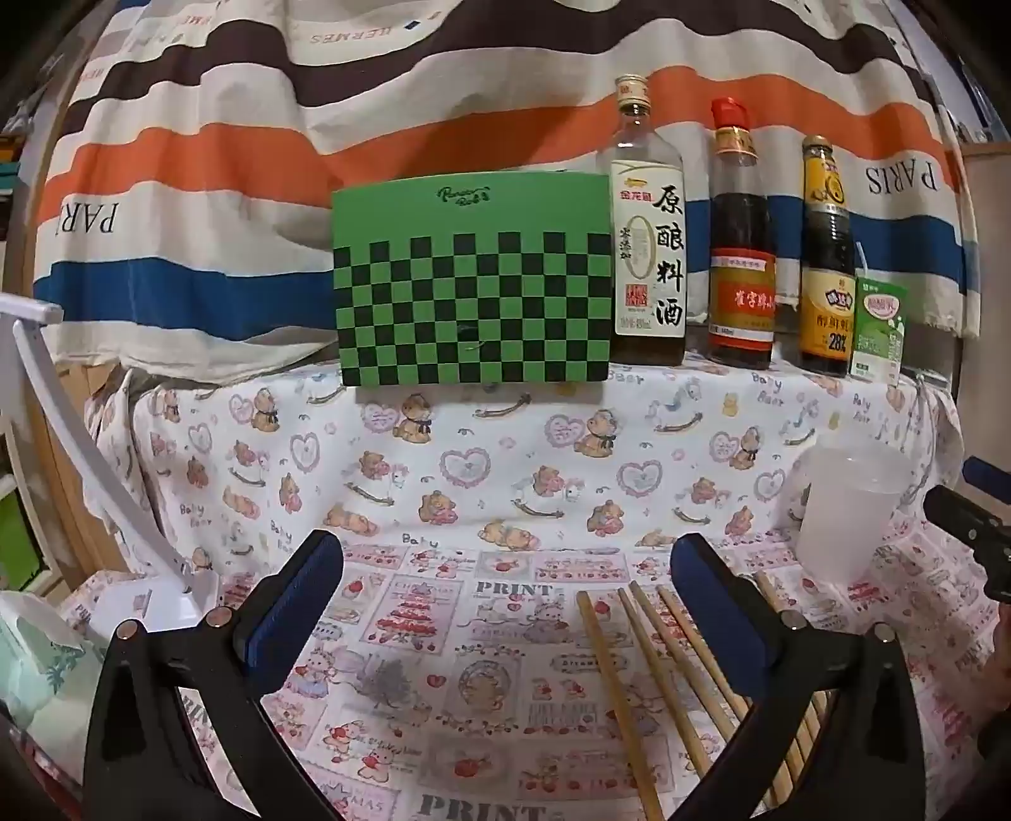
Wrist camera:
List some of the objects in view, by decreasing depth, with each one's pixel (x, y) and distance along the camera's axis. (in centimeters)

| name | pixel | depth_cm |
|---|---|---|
| red-capped sauce bottle | [742, 273] | 26.1 |
| clear glass bottle | [644, 170] | 23.6 |
| green checkered box | [486, 277] | 21.9 |
| wooden chopstick | [706, 696] | 15.0 |
| wooden chopstick | [738, 705] | 13.7 |

